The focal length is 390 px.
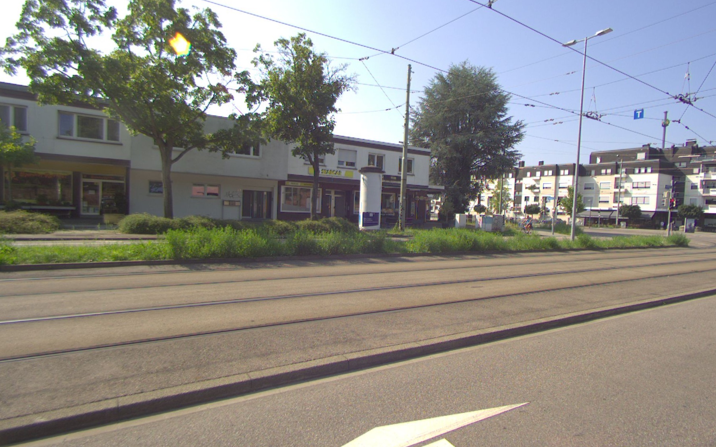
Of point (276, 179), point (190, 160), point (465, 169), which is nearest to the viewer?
point (190, 160)

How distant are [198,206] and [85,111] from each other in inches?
331

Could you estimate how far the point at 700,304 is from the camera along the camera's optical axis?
771cm

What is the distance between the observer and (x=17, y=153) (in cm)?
1880

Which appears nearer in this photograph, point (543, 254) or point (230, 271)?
point (230, 271)

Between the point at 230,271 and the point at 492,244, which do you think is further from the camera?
the point at 492,244

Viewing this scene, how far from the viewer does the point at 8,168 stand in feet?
73.2

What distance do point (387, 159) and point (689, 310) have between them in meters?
28.0

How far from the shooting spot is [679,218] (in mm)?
65686

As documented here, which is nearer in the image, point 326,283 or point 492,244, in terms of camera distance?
point 326,283

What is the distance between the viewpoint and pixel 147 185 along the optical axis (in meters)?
26.3

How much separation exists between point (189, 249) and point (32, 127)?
60.8 feet

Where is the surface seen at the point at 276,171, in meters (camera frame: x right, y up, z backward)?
(-5.96, 3.65, -28.61)

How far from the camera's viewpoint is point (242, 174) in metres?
29.0

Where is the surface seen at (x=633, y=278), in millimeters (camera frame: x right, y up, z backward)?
(7007, -1343, -9979)

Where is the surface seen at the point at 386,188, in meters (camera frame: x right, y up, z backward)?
(2.62, 3.14, -36.61)

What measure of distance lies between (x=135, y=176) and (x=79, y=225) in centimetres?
865

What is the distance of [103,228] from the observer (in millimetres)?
17133

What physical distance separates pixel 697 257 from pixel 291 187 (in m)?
30.4

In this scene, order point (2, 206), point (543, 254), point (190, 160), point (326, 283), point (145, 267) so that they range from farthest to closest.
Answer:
point (190, 160) → point (2, 206) → point (543, 254) → point (145, 267) → point (326, 283)

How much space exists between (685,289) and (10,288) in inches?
514

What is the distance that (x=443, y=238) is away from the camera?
1438 centimetres

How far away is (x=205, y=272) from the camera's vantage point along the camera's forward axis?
27.2ft
